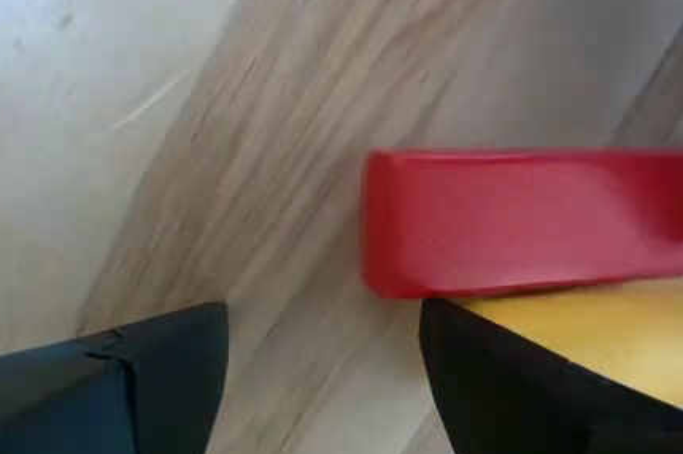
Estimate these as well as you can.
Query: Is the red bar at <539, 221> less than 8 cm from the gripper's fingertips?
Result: yes
